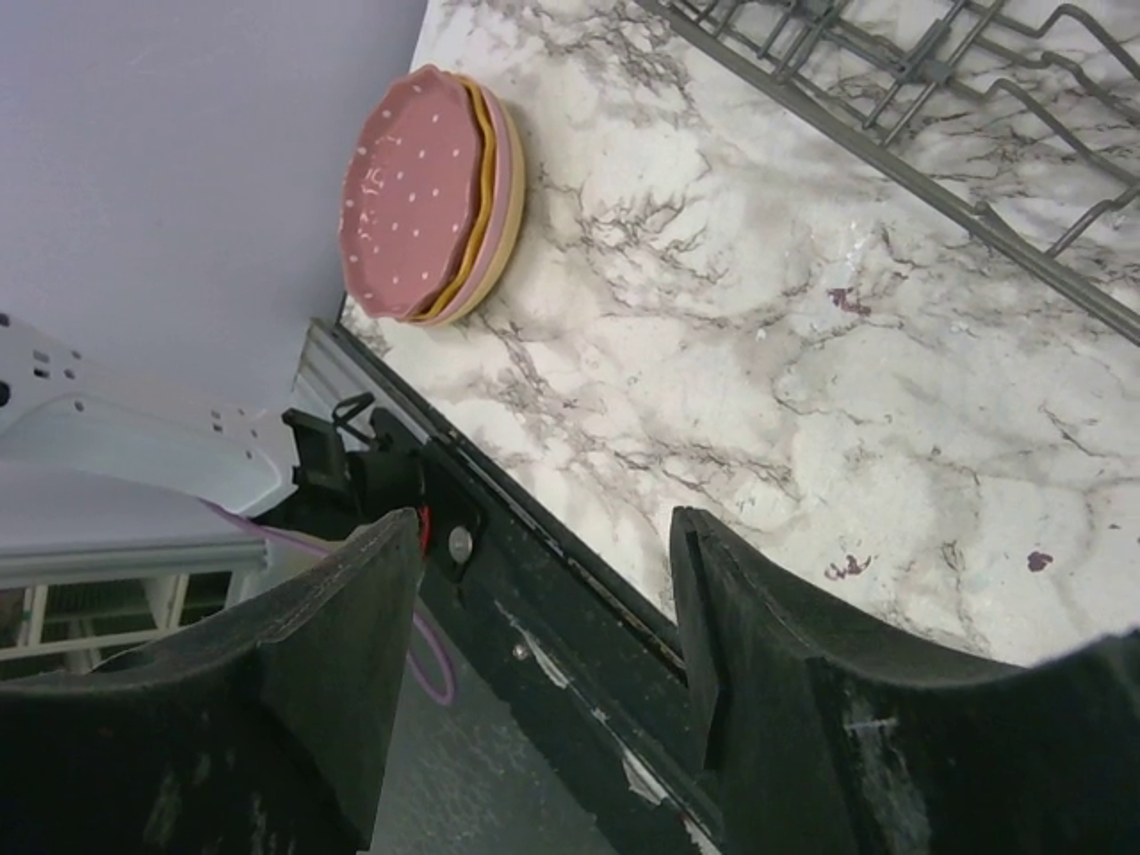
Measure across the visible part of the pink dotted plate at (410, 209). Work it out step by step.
True span ≈ 19.6 cm
Edges: (400, 318), (421, 68)
Apparent span = √((421 − 400)² + (318 − 68)²) = 251 px
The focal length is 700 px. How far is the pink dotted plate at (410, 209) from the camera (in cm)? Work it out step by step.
Distance from the camera = focal length × true span / apparent span = 700 × 19.6 / 251 = 54.7 cm
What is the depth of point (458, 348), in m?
0.59
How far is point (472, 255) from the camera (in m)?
0.50
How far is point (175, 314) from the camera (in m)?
0.71
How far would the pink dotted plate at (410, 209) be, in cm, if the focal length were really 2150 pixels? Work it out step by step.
Distance from the camera = focal length × true span / apparent span = 2150 × 19.6 / 251 = 167.9 cm
